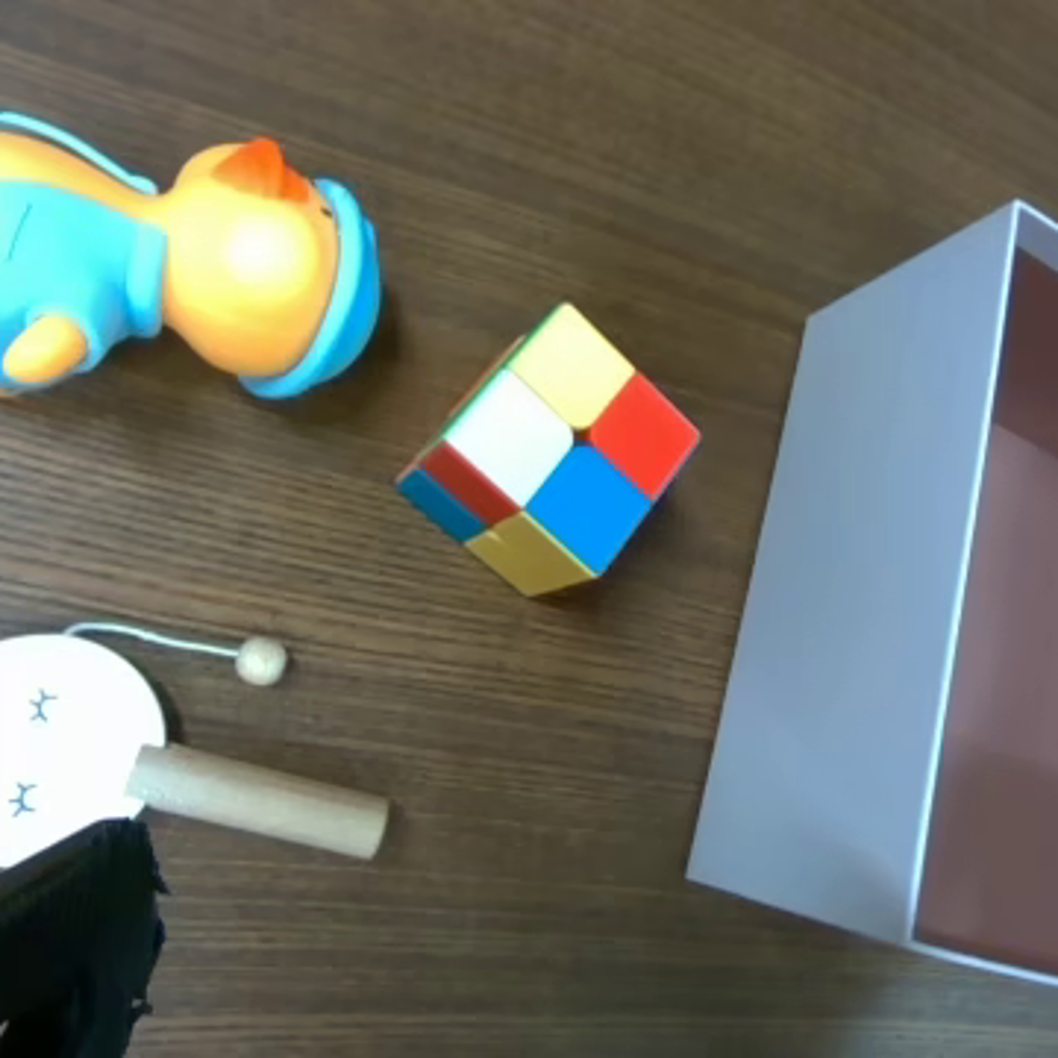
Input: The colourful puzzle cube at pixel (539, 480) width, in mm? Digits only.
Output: 52
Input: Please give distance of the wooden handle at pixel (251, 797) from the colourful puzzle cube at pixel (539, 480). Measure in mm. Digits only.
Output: 99
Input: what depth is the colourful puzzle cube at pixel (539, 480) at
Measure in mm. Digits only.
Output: 227
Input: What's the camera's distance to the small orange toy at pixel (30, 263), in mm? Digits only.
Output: 186
